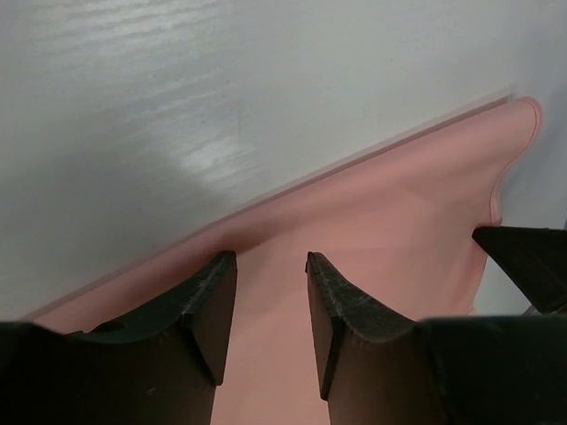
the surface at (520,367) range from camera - 3cm
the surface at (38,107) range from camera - 9cm
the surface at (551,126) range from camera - 31cm
